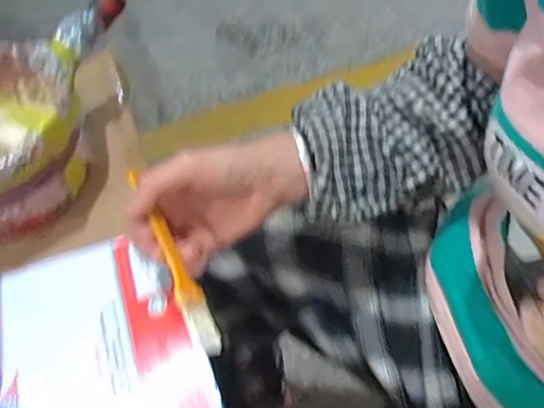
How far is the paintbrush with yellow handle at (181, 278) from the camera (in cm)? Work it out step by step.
Edge pixels: (128, 173), (218, 355)
Actual span ~ 13.1 cm
Span in the image = sqrt((218 - 128)**2 + (355 - 173)**2) = 203 px
Focal length ~ 480 px
Distance = focal length * actual span / span in the image = 480 * 13.1 / 203 = 31.0 cm
